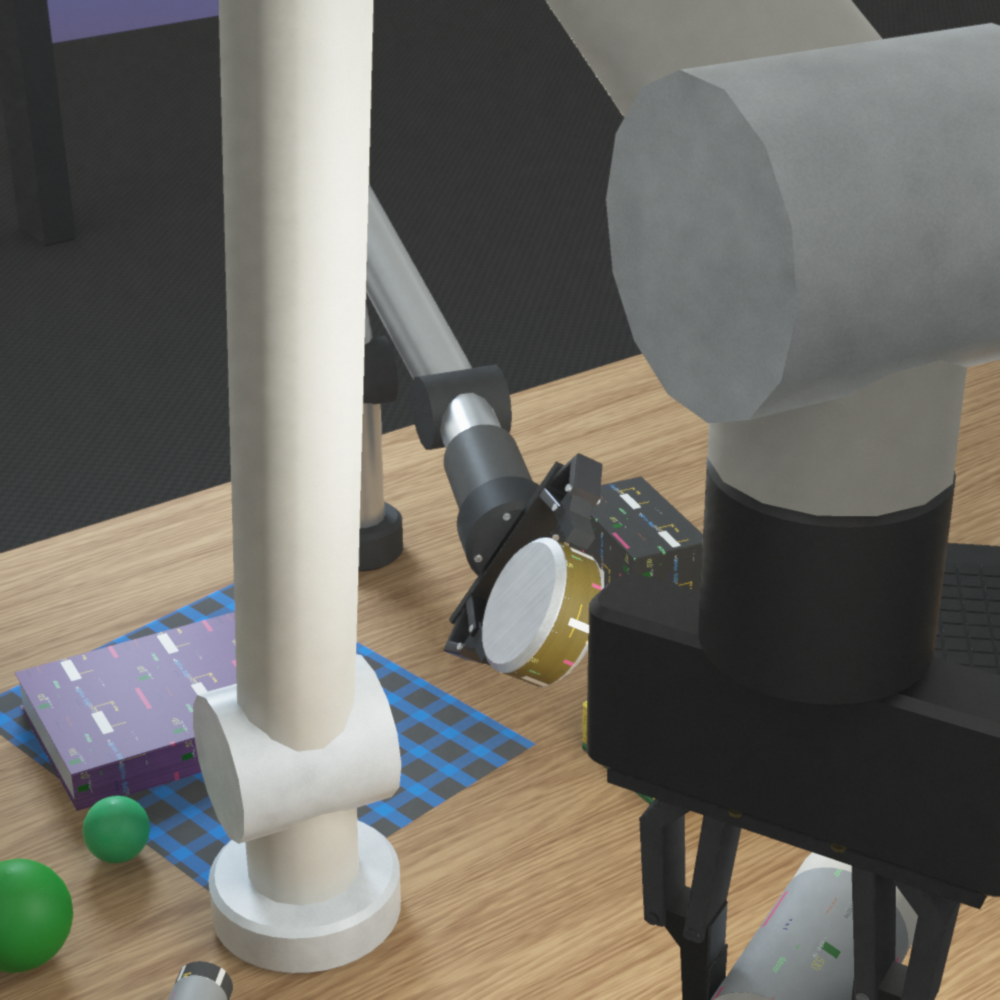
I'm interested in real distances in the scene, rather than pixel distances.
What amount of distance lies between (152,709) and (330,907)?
0.255 meters

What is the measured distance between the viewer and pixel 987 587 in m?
1.471

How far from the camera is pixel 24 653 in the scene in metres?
1.415

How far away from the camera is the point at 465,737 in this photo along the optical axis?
4.323 ft

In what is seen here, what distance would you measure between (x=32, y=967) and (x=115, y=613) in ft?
1.367

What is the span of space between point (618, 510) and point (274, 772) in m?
0.489

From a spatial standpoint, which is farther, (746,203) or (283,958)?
(283,958)

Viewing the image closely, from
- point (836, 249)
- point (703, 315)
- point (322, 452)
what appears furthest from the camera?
point (322, 452)

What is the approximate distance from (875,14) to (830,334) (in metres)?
5.888

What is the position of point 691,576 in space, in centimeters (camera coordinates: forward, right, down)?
(142.0, 14.7, 5.9)

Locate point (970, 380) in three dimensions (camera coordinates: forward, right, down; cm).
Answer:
(184.0, 46.9, -11.9)

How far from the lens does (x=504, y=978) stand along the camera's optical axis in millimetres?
1105

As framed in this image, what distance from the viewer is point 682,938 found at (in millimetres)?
617

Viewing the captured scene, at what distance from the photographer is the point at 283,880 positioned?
3.619ft

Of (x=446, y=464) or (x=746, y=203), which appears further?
(x=446, y=464)

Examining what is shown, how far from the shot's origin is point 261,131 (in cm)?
82.3

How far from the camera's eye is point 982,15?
5.991 m
